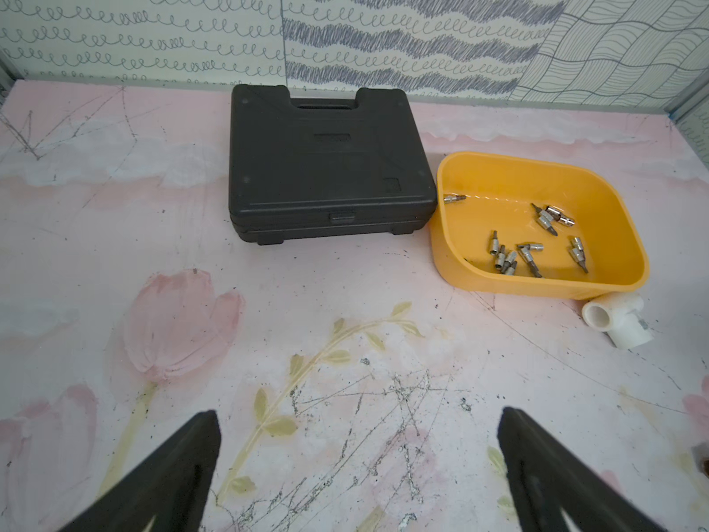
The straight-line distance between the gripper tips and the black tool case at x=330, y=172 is 27.3 cm.
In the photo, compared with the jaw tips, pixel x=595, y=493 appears lower.
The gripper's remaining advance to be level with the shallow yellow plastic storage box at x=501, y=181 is 34.3 cm.
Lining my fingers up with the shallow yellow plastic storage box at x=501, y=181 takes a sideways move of 19.5 cm to the right.
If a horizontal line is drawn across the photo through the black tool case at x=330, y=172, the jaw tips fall below it.
